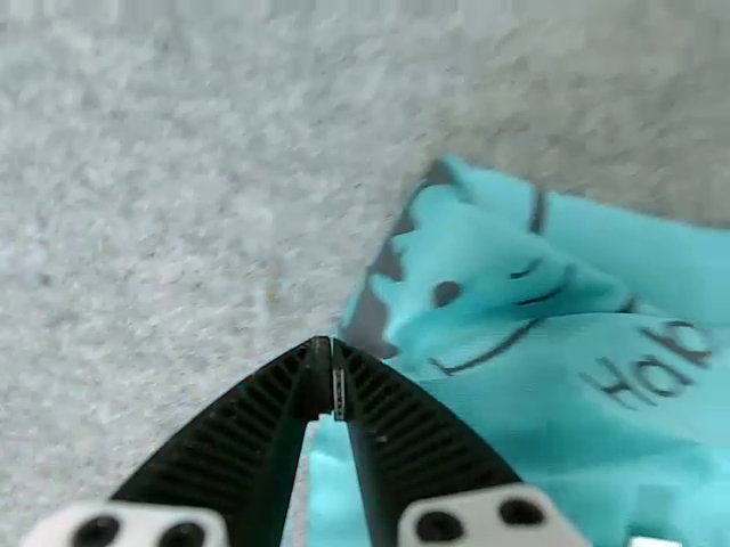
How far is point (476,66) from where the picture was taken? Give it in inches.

5.9 inches

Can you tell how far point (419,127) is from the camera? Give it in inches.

6.1 inches

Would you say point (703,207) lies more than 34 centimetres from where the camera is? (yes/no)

No

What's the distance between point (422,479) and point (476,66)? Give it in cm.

11.4 centimetres

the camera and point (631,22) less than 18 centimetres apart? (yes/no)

Yes

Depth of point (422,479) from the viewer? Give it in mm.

85 millimetres

